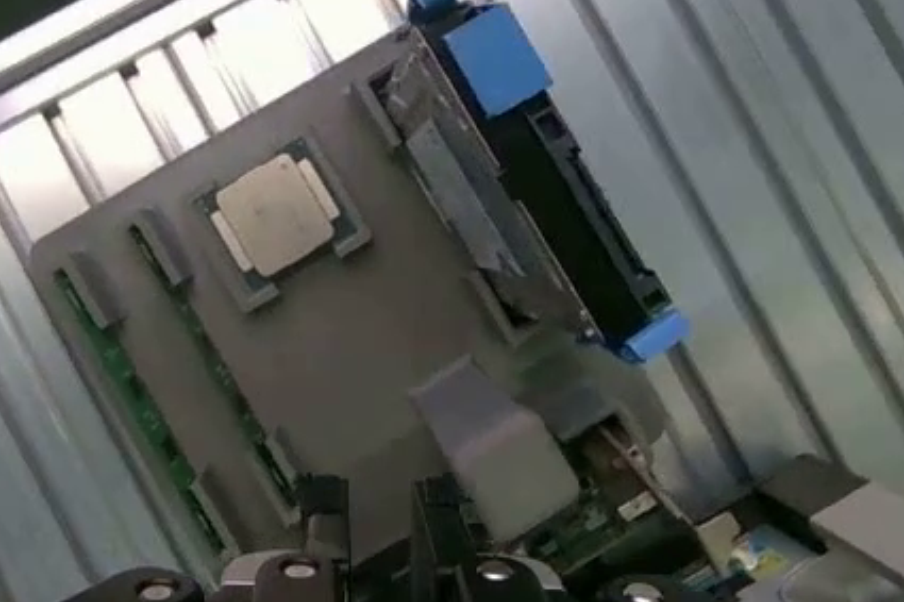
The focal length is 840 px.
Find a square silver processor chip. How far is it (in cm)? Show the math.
Position in the image: (277, 213)
Endpoints: (228, 244), (324, 185)
Apparent size = √((324 - 228)² + (244 - 185)²) = 113 px
Physical size ≈ 4.8 cm
Depth = focal length × physical size / apparent size = 840 × 4.8 / 113 = 35.7 cm
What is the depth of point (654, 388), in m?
0.38
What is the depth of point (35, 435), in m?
0.38
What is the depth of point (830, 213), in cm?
38.5
